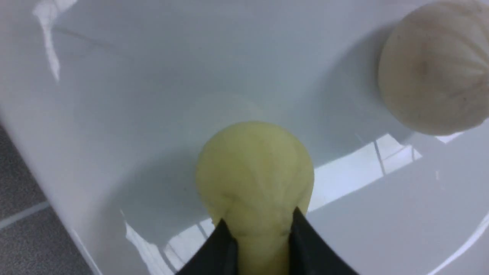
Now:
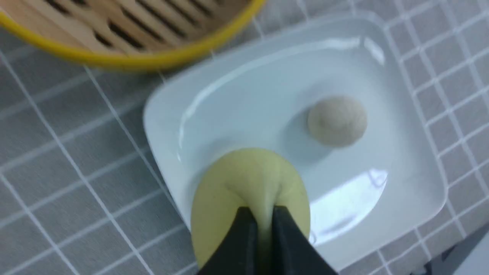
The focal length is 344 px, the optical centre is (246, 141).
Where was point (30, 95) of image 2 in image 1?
out of view
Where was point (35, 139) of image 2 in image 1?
out of view
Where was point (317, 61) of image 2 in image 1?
out of view
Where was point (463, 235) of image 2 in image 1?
out of view
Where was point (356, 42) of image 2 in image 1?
out of view
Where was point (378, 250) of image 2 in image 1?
out of view
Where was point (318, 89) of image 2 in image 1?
out of view
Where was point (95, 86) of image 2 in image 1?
out of view
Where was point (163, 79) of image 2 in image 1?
out of view
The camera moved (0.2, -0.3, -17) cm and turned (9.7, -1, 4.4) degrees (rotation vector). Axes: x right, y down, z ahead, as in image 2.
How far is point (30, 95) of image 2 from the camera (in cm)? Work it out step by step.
In image 1: out of view, so can't triangulate
Depth ~ 27.8 cm
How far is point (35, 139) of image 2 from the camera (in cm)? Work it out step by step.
In image 1: out of view, so can't triangulate
Depth ~ 27.9 cm
